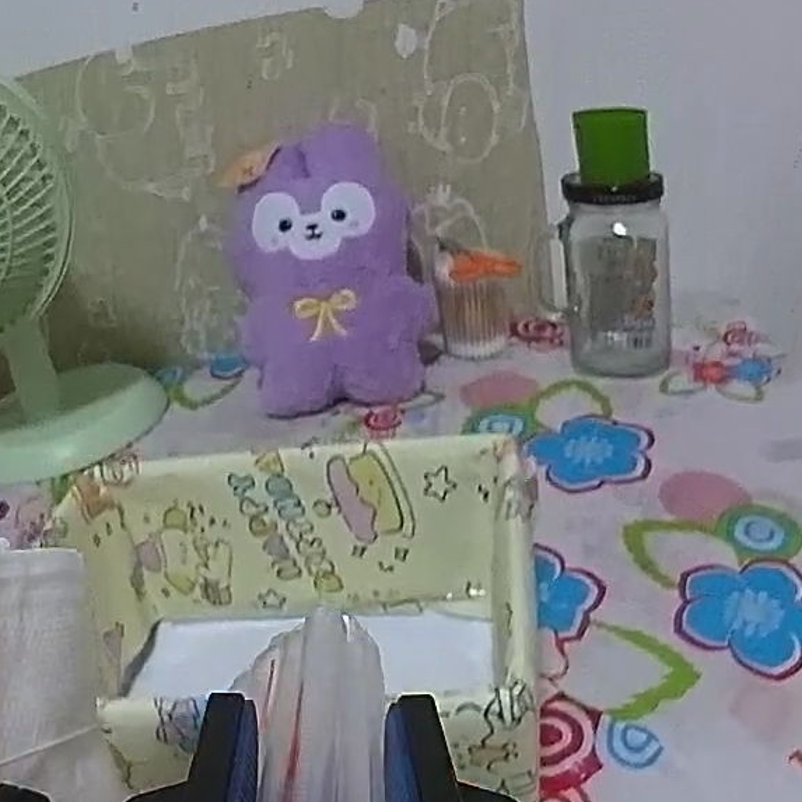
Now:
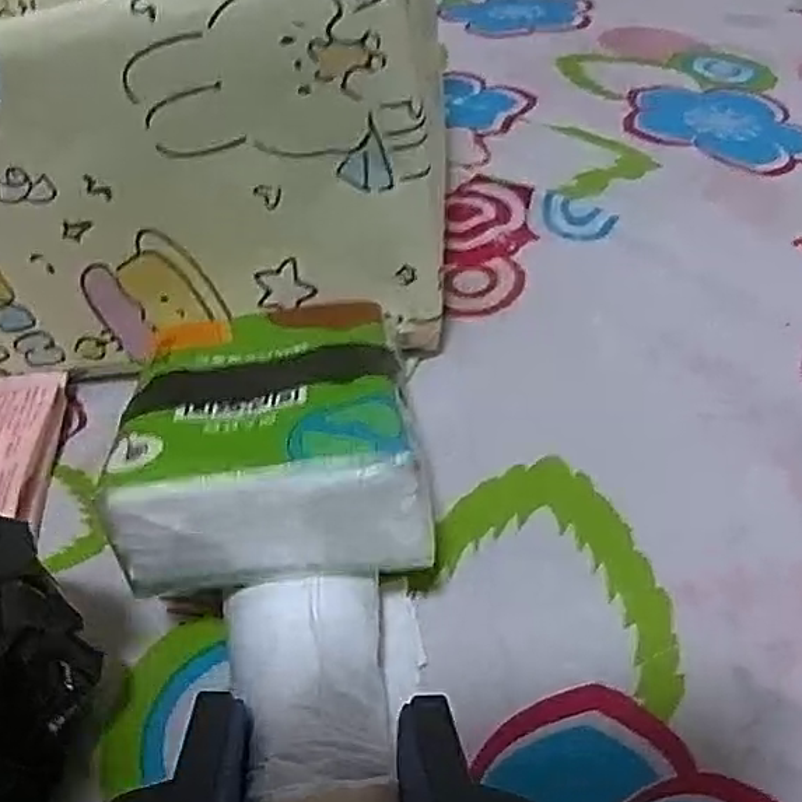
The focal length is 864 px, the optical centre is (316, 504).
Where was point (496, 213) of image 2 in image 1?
[572, 738]
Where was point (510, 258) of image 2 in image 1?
[580, 787]
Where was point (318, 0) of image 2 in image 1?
[478, 727]
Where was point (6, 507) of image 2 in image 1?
out of view
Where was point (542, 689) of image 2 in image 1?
out of view
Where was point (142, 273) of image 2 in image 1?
out of view
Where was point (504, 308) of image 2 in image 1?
out of view
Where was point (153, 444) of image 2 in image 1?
out of view
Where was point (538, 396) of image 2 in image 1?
out of view
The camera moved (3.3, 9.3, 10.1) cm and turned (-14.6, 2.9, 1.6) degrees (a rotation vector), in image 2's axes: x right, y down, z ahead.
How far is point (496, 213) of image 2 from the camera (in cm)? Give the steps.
In image 1: (572, 738)
Lens distortion: too large to triangulate
Depth ≈ 24.6 cm
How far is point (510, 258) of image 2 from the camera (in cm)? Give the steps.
In image 1: (580, 787)
Lens distortion: too large to triangulate
Depth ≈ 22.9 cm
